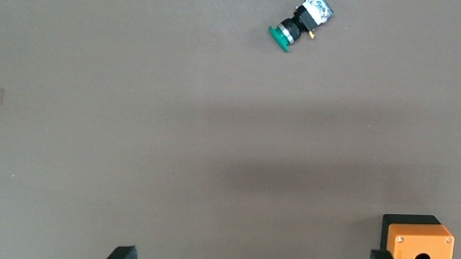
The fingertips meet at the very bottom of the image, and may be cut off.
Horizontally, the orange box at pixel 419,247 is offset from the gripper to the right.
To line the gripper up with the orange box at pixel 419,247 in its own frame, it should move 7.5 in right and 6.0 in down.
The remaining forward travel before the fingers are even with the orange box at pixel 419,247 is 13.0 in.
